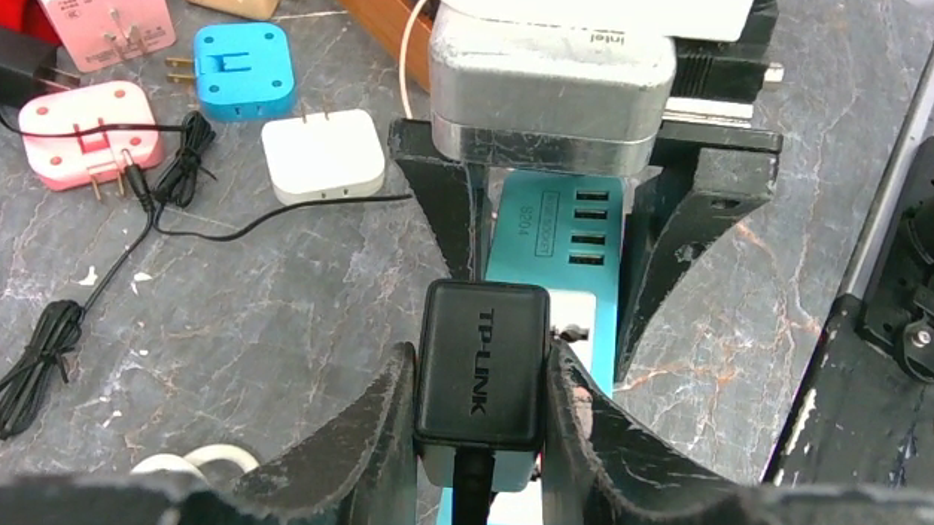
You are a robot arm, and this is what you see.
The blue plug at (245, 79) is approximately 55 millimeters in width.
Of the teal power strip and the blue plug at (245, 79), nearest the camera position is the teal power strip.
The range from the camera to the pink plug at (73, 161) is 341 millimeters.
